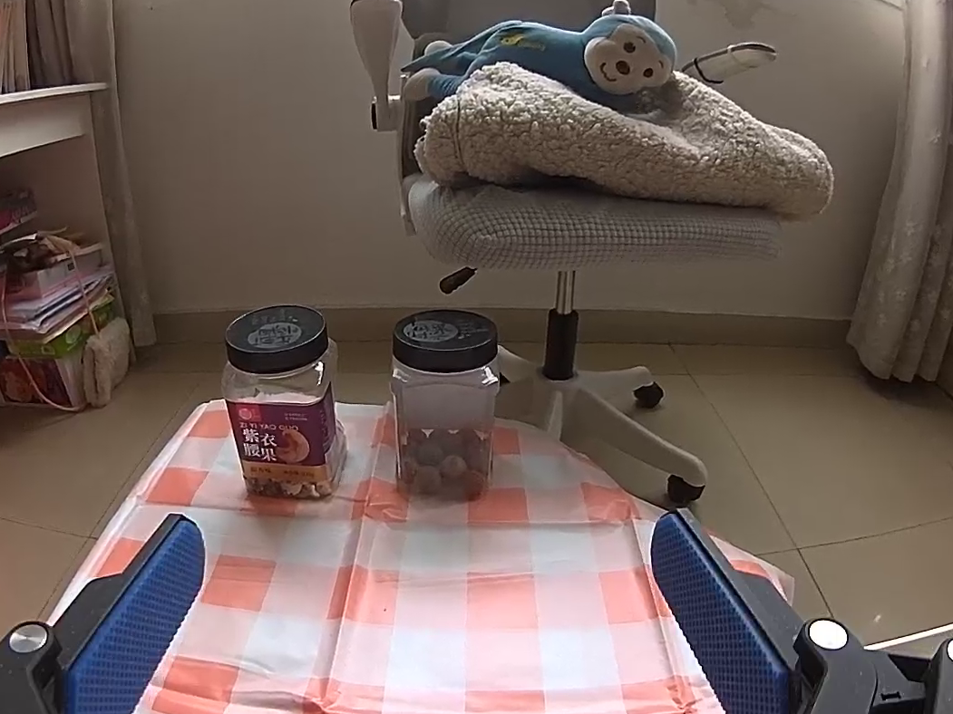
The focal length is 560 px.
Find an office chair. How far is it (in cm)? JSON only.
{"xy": [591, 229], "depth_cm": 54.2}
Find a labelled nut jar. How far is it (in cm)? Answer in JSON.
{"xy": [284, 403], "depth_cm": 47.7}
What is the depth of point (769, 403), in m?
1.14
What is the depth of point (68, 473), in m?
0.97
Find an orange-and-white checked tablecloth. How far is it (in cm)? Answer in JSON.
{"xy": [423, 672], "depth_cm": 36.1}
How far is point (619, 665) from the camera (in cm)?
35.4
